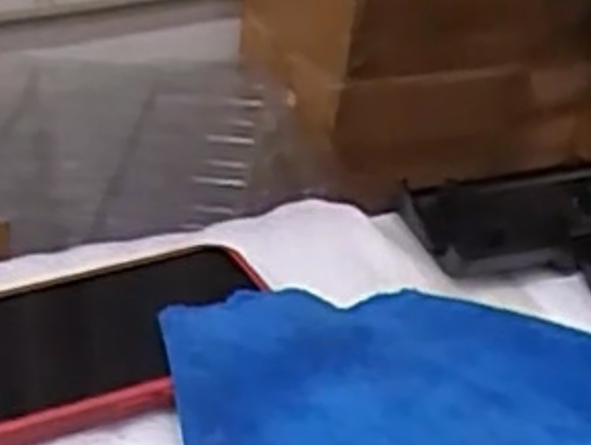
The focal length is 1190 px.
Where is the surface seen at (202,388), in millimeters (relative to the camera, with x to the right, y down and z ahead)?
(-31, 56, 398)

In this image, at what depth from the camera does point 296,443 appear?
39.2 cm

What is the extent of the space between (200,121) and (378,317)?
1.10m

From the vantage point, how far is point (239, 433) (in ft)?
1.28

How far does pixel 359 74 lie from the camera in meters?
1.61

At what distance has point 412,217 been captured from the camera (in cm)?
53.0

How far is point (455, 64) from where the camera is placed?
1689 millimetres

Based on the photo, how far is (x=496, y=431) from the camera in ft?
1.31

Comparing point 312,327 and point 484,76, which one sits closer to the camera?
point 312,327

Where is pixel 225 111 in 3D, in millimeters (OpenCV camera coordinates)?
(-90, -141, 1518)

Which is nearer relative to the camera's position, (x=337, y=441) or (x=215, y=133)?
(x=337, y=441)

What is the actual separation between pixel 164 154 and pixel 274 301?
3.559 ft

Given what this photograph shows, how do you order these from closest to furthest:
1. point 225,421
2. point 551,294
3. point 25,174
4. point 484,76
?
1. point 225,421
2. point 551,294
3. point 25,174
4. point 484,76

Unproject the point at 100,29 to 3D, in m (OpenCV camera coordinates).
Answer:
(-0.273, -0.270, 1.673)

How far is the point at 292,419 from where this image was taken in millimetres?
401

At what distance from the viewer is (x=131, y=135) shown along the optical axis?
1512 mm

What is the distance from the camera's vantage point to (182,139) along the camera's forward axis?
1.51m

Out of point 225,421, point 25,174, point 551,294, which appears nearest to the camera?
point 225,421

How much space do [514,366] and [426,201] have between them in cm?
12.9

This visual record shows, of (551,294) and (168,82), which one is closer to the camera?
(551,294)

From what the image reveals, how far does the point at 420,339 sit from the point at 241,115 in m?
1.14

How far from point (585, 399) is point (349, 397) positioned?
0.260 ft

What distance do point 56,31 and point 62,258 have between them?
122.9 cm
